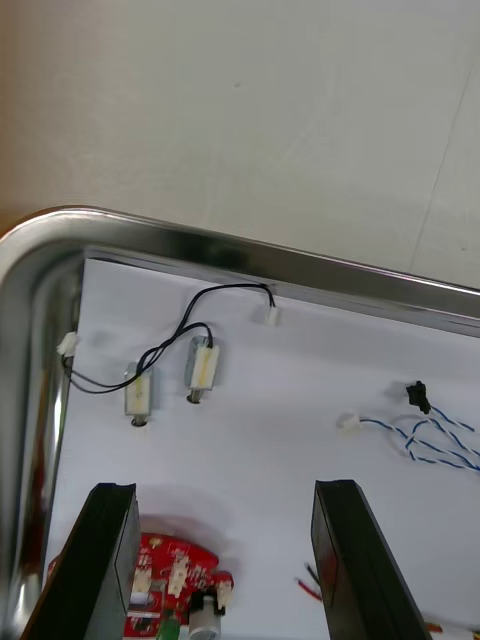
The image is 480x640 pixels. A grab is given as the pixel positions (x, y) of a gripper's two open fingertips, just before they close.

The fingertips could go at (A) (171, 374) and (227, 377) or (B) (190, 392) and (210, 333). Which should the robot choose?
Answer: A

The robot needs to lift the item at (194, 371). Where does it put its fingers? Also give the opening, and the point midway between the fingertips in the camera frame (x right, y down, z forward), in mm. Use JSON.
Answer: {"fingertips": [[170, 363], [229, 365]], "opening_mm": 26, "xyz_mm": [-13, 24, 172]}

